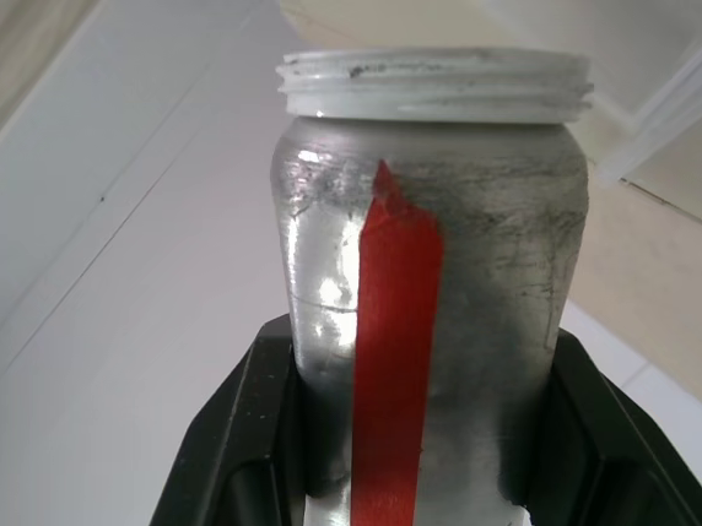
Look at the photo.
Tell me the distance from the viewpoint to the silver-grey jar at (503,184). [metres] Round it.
0.06 metres
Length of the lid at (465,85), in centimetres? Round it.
4 centimetres
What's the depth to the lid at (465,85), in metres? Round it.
0.06 metres
